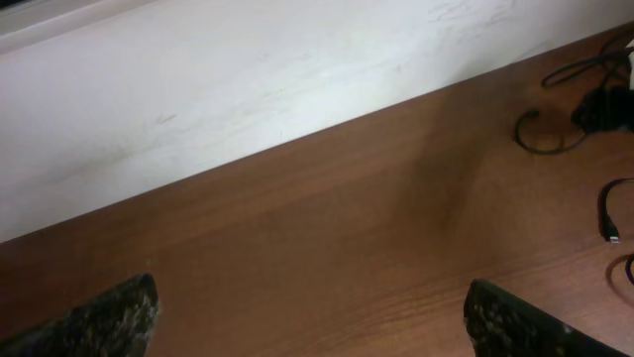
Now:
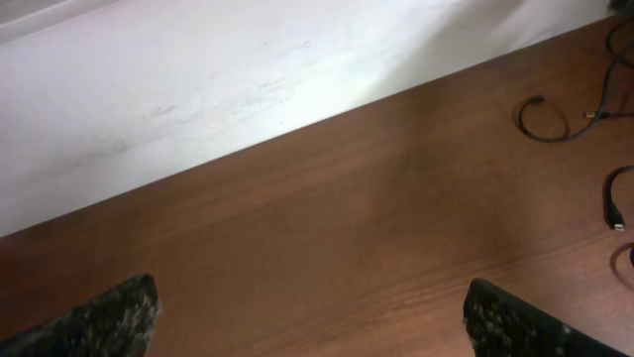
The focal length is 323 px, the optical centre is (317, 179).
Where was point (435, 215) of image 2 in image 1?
[432, 226]
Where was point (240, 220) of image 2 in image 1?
[238, 229]
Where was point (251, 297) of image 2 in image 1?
[248, 306]
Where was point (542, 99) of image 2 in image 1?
[537, 113]
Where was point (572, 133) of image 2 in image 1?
[566, 145]
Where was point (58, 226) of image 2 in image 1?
[55, 233]
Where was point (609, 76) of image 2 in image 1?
[602, 91]
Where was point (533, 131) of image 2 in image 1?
[529, 143]
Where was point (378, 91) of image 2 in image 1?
[377, 102]
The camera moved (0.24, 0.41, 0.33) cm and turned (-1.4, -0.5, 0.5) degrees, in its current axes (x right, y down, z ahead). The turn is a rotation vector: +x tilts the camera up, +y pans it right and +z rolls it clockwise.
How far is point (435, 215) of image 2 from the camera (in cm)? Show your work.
In image 1: (432, 226)
Lens distortion: small
Corrected for the turn = (432, 226) rotated by (1.4, 0.5, -0.5) degrees = (435, 217)
Disparity in y = 217 - 215 = 2 px, too small to triangulate
Estimated depth: about 56.8 cm
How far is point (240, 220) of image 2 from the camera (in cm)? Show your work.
In image 1: (238, 229)
Lens distortion: small
Corrected for the turn = (238, 229) rotated by (1.4, 0.5, -0.5) degrees = (242, 222)
Disparity in x = 242 - 240 = 2 px, too small to triangulate
Estimated depth: about 63.6 cm
